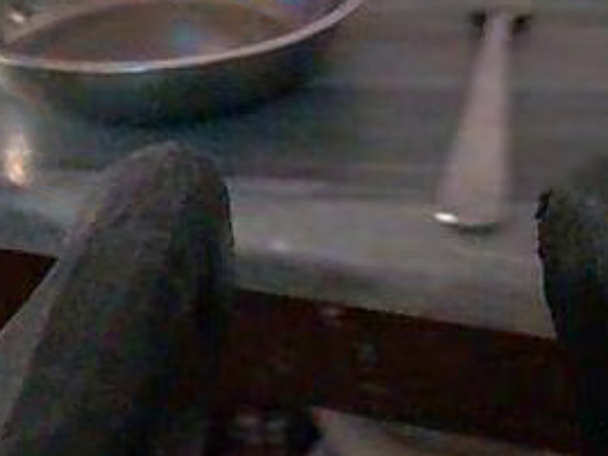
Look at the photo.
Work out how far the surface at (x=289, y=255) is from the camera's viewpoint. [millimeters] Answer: About 223 mm from the camera.
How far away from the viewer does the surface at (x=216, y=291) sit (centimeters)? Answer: Around 8.9 cm.
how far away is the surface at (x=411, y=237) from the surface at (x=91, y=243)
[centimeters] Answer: Straight line: 15.5 cm.
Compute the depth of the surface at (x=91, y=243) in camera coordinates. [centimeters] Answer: Maybe 7.7 cm.
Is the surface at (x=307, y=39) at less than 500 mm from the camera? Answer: yes
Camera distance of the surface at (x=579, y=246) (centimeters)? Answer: Around 8.8 cm.
